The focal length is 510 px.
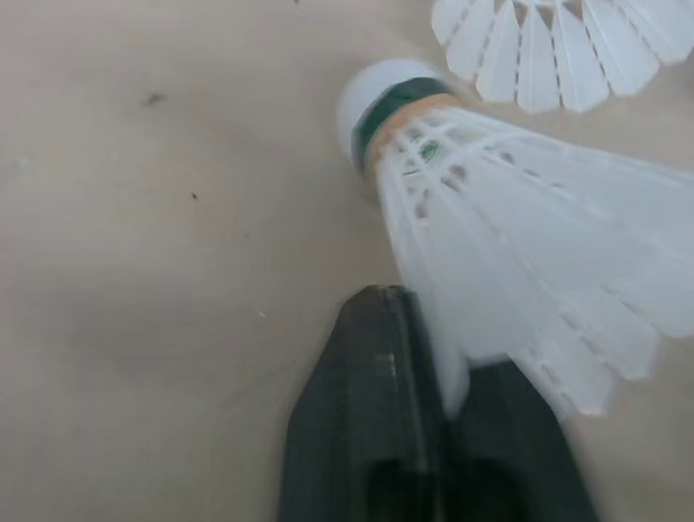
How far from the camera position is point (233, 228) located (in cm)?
11.0

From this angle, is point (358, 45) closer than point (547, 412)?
No

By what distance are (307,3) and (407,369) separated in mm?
126

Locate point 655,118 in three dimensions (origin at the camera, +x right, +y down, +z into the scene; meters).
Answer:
(0.087, -0.040, 0.141)

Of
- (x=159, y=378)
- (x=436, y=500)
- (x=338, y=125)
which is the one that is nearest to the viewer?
(x=436, y=500)

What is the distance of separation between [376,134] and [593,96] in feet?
0.226

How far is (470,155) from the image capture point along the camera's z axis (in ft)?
0.314

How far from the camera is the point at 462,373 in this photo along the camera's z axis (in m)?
0.067

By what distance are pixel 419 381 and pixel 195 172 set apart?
0.252 ft

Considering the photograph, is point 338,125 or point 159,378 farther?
point 338,125

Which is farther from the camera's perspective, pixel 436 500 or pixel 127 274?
pixel 127 274

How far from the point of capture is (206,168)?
0.385 feet

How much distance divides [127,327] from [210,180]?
3.7cm

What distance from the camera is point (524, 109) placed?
14.1 cm

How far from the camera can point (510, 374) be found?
0.067 meters

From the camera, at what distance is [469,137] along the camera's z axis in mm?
103

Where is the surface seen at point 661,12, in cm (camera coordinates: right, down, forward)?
(8.0, -6.3, 12.6)

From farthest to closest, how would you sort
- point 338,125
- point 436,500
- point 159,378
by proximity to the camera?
point 338,125 > point 159,378 > point 436,500

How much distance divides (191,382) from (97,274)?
3.2 cm

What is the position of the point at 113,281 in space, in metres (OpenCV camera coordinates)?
(-0.046, 0.004, 0.102)

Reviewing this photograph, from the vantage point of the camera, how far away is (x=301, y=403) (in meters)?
0.066

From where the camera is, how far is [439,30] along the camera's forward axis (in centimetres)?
14.2

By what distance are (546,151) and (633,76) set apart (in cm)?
5.5
